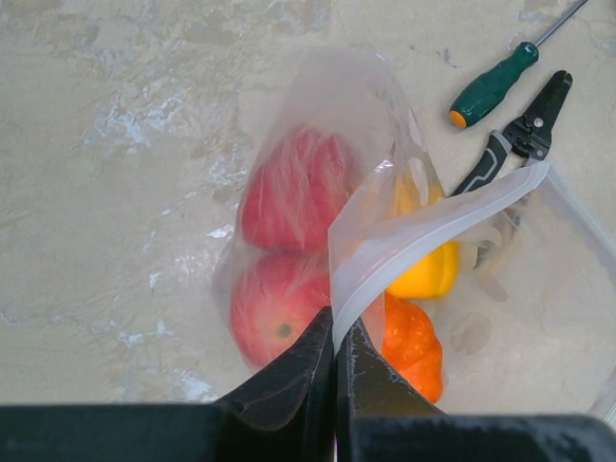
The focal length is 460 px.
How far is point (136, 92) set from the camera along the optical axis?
0.368 metres

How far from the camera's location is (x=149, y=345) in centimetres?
36.2

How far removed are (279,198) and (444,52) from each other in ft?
0.615

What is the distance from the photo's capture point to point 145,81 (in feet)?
1.206

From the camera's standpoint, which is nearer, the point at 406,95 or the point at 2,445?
the point at 2,445

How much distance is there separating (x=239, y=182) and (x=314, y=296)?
133 millimetres

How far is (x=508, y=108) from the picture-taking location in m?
0.353

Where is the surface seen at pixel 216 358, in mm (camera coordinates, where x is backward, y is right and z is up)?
(-359, -69, -99)

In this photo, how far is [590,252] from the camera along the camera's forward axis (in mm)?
349

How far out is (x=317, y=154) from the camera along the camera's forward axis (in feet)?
1.029

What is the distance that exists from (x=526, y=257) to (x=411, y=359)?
16.8 centimetres

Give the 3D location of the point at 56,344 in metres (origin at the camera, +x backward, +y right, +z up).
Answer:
(-0.365, -0.188, -0.085)

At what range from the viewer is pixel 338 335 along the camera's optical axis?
0.115 meters

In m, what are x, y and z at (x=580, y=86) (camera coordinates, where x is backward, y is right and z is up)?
(-0.352, 0.225, 0.120)

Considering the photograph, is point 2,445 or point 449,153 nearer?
point 2,445

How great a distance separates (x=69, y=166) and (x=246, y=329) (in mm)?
199

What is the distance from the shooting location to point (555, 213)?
1.154 ft

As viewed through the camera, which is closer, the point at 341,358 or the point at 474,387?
the point at 341,358

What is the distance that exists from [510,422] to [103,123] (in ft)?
1.276

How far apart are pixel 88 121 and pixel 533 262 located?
0.364 meters

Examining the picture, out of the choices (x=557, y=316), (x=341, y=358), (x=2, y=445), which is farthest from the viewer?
(x=557, y=316)

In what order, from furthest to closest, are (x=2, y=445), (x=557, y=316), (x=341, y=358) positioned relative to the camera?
1. (x=557, y=316)
2. (x=341, y=358)
3. (x=2, y=445)

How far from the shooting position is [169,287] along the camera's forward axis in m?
0.362
